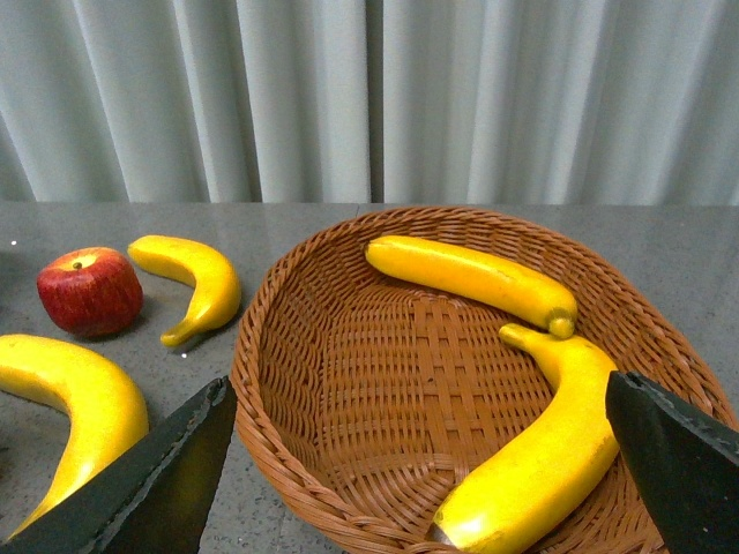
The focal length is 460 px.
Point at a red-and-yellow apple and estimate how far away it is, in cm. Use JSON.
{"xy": [90, 294], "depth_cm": 34.7}
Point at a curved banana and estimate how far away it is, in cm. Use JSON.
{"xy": [183, 260], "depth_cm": 42.3}
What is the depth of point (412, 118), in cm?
59.9
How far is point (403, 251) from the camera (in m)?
0.391
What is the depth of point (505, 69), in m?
0.556
